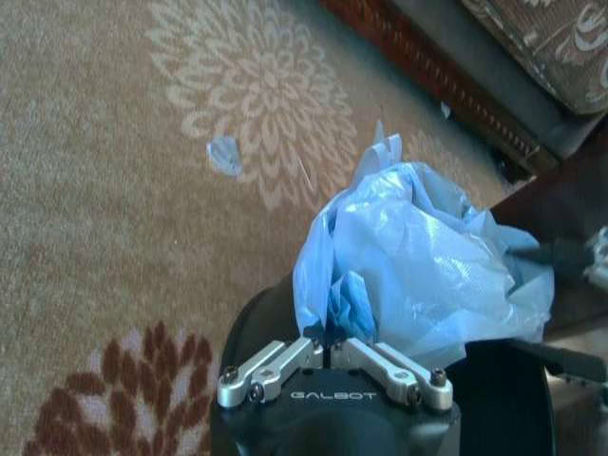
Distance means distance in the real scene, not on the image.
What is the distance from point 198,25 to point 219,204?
0.276 m

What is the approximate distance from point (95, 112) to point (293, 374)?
407 millimetres

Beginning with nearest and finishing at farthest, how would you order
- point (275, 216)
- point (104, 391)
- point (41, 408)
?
point (41, 408)
point (104, 391)
point (275, 216)

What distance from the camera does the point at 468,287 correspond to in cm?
20.3

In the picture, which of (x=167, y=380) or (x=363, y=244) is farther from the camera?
(x=167, y=380)

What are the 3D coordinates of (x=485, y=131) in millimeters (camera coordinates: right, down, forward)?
(580, -247, 1007)

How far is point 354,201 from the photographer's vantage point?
0.702ft

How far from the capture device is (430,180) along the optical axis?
0.905ft

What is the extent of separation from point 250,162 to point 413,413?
0.449 meters

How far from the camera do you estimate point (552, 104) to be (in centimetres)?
95.4

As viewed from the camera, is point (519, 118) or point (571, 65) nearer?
point (571, 65)

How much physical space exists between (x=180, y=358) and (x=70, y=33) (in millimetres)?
358

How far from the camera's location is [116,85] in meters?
0.427

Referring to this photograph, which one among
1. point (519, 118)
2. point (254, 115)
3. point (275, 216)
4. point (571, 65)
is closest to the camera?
point (275, 216)

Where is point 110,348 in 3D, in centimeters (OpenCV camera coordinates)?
(-20.9, 9.2, 32.6)

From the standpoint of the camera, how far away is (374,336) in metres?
0.185

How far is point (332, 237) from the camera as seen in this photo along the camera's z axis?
20.7cm

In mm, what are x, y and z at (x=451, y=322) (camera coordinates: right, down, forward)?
(90, 42, 194)

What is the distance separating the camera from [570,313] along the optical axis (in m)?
0.553

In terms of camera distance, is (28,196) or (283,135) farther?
(283,135)

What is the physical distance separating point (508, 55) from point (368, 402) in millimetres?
957

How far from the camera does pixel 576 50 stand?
729mm

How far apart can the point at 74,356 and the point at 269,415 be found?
0.966 feet
